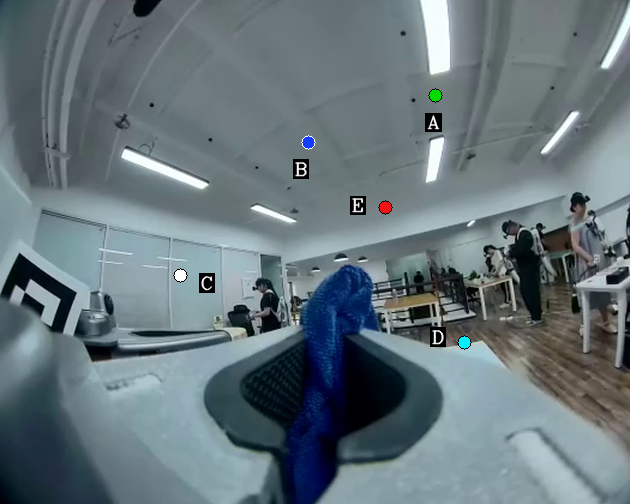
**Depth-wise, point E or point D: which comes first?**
point D

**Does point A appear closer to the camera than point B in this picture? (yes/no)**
Yes

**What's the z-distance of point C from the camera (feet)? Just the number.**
9.1

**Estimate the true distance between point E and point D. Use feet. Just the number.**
10.9

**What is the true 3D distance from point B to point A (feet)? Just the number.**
7.0

